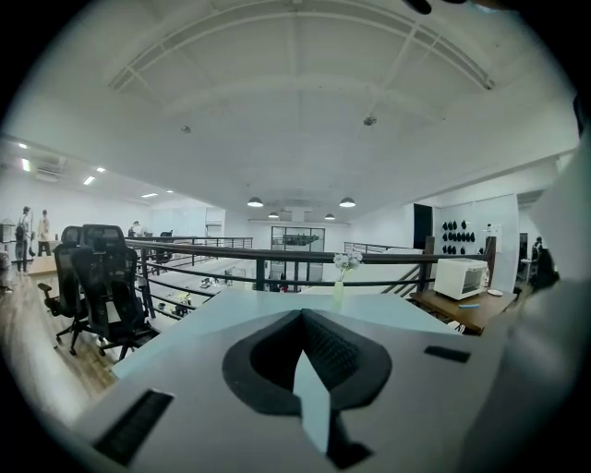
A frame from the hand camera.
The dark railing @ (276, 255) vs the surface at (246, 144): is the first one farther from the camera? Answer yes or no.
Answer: no
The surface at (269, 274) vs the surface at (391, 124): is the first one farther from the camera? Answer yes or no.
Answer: yes
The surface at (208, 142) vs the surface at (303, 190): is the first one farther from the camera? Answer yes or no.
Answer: no
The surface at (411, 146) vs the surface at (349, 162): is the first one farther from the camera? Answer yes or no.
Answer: no
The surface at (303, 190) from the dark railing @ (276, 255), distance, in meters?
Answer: 4.76 meters
